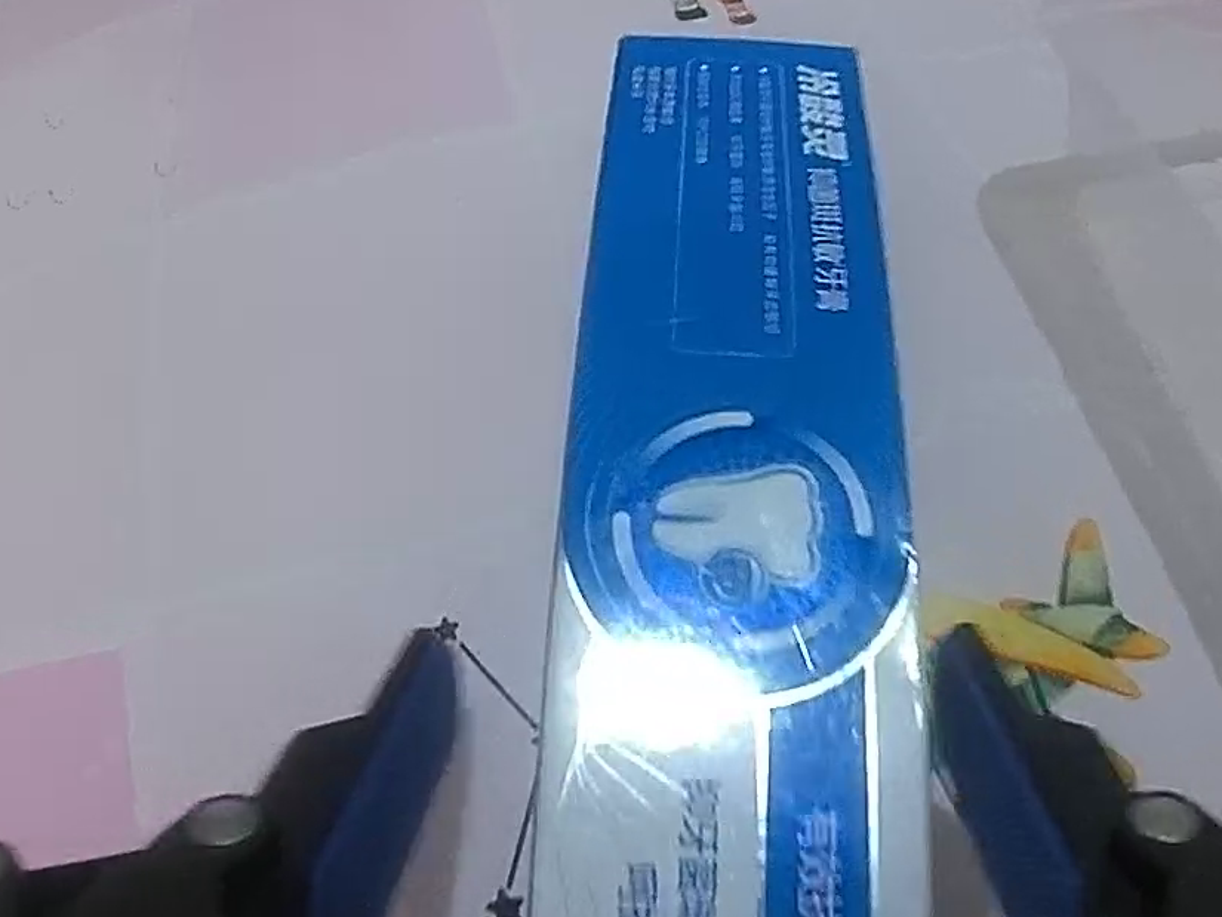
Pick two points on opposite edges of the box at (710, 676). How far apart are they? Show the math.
Physical span ≈ 4.5 cm
Edges: (548, 672), (919, 682)
Span in pixels = √((919 − 548)² + (682 − 672)²) = 371 px
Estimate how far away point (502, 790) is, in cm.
12.9
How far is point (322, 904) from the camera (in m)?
0.07
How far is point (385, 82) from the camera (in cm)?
20.3
